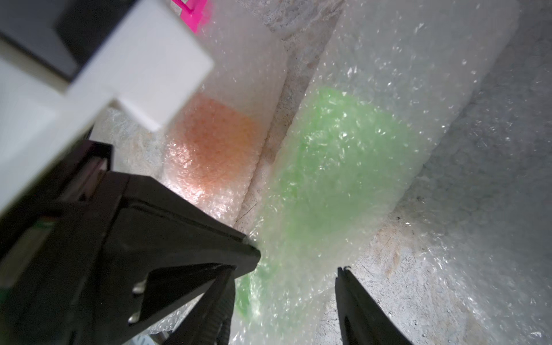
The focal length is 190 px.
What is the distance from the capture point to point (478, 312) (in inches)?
5.84

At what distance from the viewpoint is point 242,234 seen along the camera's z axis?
12.3 cm

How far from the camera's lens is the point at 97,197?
0.244 feet

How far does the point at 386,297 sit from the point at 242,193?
6.83 inches

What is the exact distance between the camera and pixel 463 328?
0.15 metres

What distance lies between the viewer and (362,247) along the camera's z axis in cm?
15.3

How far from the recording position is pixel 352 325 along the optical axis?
7.8 centimetres

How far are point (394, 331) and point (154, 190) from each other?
11.1 centimetres

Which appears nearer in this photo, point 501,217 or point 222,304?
point 222,304

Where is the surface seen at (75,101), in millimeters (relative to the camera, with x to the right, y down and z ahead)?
(-54, -17, 51)

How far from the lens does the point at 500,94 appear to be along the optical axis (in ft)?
0.50

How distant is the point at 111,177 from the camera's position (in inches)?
3.31

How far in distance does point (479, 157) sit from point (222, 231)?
0.20 metres

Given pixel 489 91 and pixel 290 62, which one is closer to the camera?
pixel 489 91

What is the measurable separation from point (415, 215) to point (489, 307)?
0.250ft

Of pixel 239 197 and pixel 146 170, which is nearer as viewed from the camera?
pixel 239 197

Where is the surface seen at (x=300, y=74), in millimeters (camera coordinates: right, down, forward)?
(23, -105, 226)

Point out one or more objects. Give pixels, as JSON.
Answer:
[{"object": "orange wine glass", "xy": [214, 149]}, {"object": "bubble wrap sleeve", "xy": [373, 75]}]
